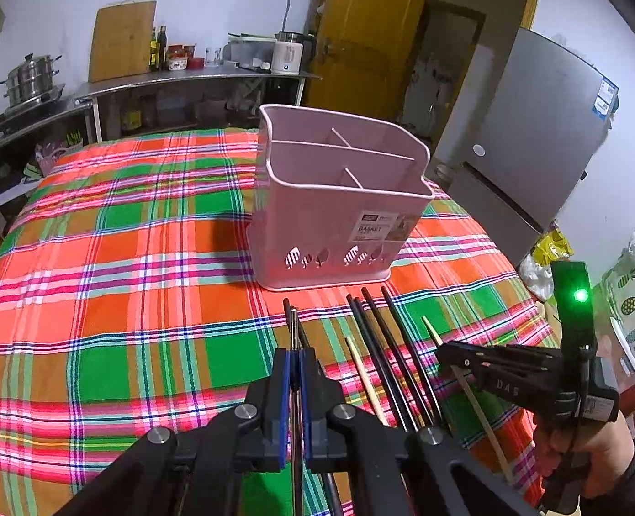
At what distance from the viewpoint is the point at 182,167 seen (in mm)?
357

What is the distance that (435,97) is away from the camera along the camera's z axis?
3.352 m

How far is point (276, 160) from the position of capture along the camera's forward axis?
0.209m

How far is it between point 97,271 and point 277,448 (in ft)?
0.821

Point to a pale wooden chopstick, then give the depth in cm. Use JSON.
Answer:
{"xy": [366, 380], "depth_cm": 20.8}

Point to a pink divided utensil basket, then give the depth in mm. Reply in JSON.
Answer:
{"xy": [336, 220], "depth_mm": 217}

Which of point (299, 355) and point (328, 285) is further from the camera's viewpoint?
point (328, 285)

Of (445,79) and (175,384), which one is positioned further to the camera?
(445,79)

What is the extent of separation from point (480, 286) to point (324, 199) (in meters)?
0.262

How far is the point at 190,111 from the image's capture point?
1293mm

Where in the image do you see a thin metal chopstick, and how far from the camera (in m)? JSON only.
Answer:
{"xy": [294, 329], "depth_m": 0.224}

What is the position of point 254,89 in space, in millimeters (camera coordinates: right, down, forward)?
(-354, -1018, 1435)

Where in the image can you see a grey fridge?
(528, 138)

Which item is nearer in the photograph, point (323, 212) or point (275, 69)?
point (323, 212)

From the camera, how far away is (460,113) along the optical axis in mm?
2423

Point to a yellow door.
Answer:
[368, 33]

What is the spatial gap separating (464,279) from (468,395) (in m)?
0.167

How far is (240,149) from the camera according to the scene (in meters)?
0.457

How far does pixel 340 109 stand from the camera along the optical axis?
1.657m

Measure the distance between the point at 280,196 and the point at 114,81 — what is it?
134.4 centimetres

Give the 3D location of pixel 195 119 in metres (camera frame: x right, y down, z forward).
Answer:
(-0.661, -0.792, 1.331)

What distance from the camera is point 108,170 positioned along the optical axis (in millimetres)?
328
